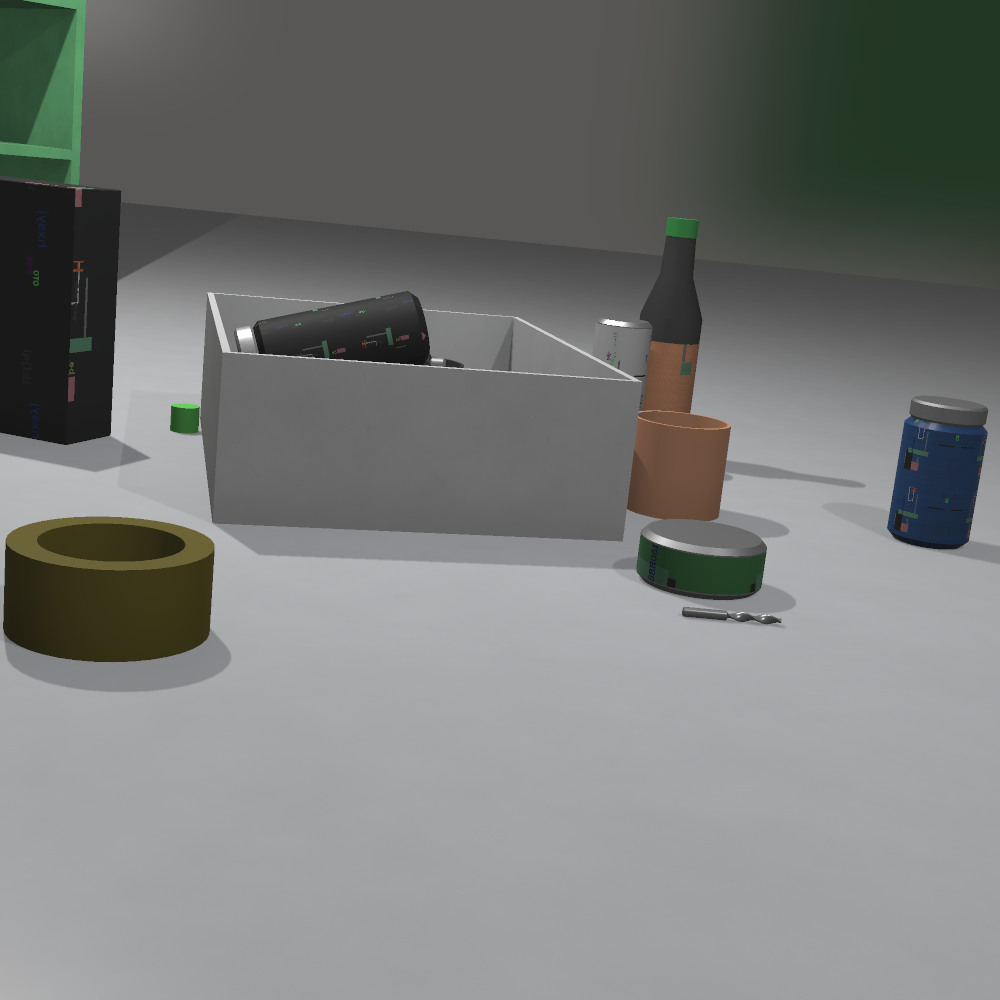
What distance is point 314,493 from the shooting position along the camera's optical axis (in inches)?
40.79

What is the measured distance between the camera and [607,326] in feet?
4.47

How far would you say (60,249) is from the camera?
3.920 ft

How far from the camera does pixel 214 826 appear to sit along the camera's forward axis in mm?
574

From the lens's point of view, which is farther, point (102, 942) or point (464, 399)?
point (464, 399)

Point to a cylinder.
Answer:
(184, 418)

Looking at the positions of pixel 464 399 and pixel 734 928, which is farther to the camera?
pixel 464 399

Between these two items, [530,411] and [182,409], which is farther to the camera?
[182,409]

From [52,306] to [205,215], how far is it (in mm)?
4036

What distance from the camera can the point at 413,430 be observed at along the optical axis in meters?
1.04

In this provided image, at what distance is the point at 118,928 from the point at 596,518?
639 millimetres

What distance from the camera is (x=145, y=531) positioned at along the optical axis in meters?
0.81

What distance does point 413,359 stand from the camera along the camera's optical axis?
3.919 ft

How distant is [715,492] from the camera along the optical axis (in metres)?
1.19

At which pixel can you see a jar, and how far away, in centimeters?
(938, 472), 115.7 centimeters

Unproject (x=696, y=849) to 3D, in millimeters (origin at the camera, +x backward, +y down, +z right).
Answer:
(-597, 142, 80)

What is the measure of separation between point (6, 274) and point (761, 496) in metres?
0.67

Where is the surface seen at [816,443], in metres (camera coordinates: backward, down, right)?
(-1.629, -0.062, 0.350)

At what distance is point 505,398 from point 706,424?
24.8 cm
